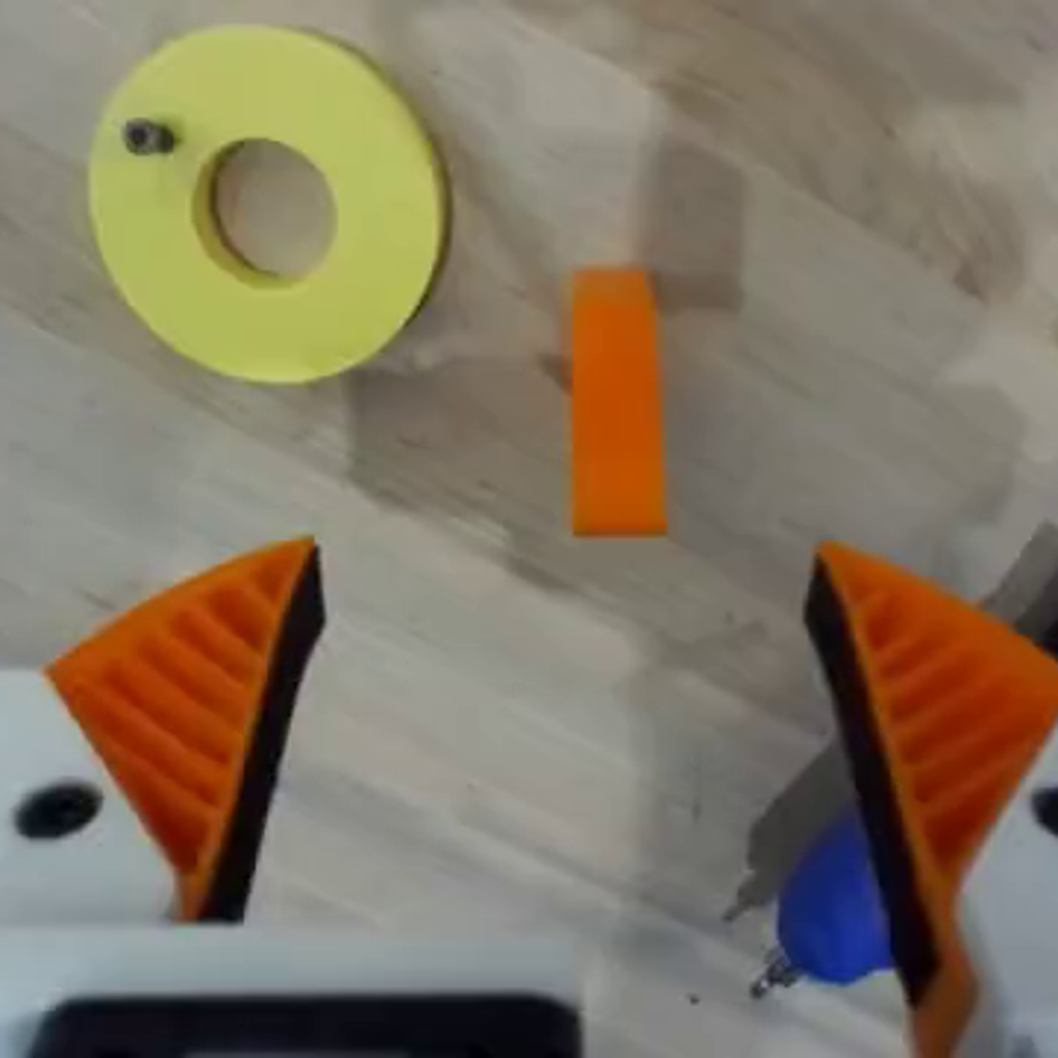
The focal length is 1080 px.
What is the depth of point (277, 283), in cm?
28.3
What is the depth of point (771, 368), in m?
0.30
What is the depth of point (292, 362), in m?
0.29
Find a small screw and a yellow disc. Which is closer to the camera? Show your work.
Small screw: pixel (139, 133), depth ≈ 25.6 cm
Yellow disc: pixel (268, 201), depth ≈ 28.4 cm
Compare the depths: 25.6 < 28.4
Closer to the camera: small screw
